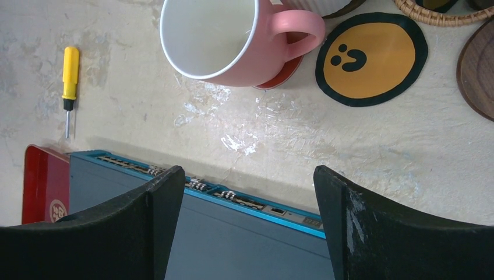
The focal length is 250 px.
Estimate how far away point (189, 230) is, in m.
0.27
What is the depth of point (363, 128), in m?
0.23
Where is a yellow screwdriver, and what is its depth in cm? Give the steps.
Position in the image: (71, 55)
Opposite edges: (65, 138), (72, 46)
Size in the image = √((72 − 65)² + (138 − 46)²) = 92 px
Physical size ≈ 15.3 cm
Depth = focal length × physical size ÷ size in the image = 250 × 15.3 ÷ 92 = 41.6 cm
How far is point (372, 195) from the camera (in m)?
0.10
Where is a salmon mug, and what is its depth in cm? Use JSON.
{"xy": [227, 49], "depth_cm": 24.1}
